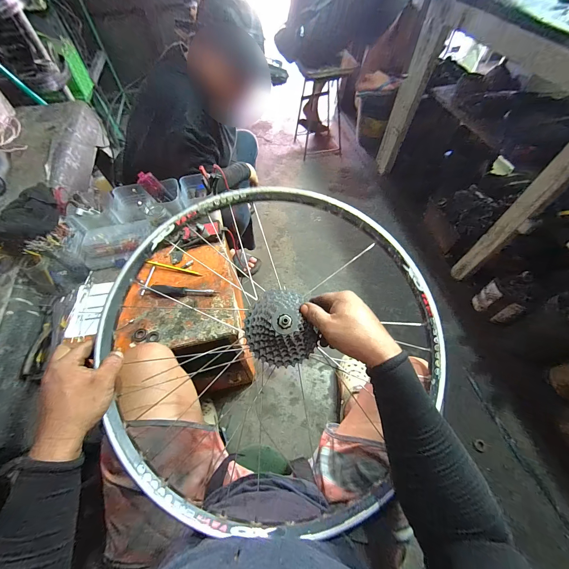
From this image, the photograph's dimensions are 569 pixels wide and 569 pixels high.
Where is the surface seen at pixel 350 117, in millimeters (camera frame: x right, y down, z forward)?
(441, -1114, 1769)

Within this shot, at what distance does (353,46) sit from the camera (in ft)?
4.14

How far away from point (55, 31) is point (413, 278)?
2060mm

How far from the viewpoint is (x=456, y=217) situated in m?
1.11

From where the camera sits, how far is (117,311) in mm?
431

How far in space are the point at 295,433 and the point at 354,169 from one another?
5.169ft

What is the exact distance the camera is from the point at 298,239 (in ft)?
4.54

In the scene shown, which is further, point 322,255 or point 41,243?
point 322,255

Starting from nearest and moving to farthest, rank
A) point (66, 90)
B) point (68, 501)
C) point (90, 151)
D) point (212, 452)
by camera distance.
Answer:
1. point (68, 501)
2. point (212, 452)
3. point (90, 151)
4. point (66, 90)

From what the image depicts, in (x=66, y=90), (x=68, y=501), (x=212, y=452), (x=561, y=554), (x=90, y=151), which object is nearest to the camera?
(x=68, y=501)

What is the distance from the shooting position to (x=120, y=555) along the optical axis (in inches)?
14.94

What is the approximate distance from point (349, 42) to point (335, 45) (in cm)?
6.5

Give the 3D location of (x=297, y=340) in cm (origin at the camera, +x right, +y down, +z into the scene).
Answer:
(2.0, 8.4, 39.7)

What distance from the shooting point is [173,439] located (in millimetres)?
441

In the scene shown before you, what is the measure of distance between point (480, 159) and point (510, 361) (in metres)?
0.94

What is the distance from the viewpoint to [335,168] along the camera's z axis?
5.783 ft

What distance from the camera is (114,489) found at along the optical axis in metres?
0.41

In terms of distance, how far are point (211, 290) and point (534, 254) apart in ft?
3.94

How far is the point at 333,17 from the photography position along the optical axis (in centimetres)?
114.7

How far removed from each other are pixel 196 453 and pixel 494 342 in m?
1.18

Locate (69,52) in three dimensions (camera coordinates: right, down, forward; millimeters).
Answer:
(-1045, -1129, 1290)

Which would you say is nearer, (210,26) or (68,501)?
(68,501)

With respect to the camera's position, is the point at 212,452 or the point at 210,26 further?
the point at 210,26
